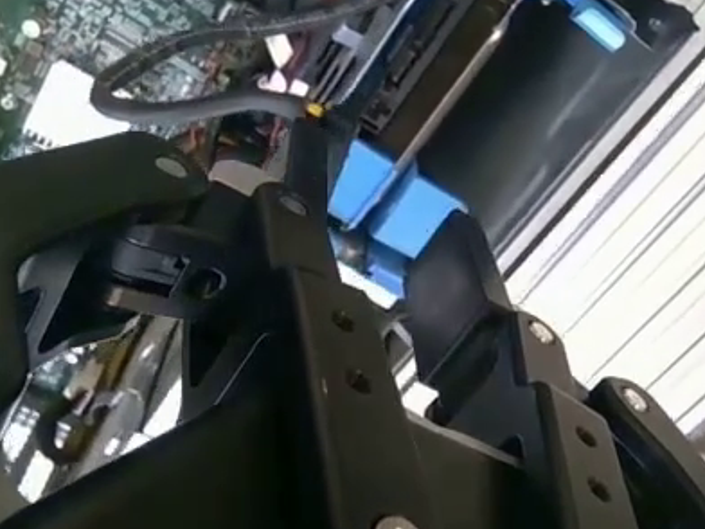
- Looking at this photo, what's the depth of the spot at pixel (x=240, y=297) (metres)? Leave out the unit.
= 0.109
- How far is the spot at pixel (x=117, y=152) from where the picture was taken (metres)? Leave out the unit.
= 0.104
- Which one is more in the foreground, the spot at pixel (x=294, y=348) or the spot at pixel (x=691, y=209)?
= spot at pixel (x=294, y=348)
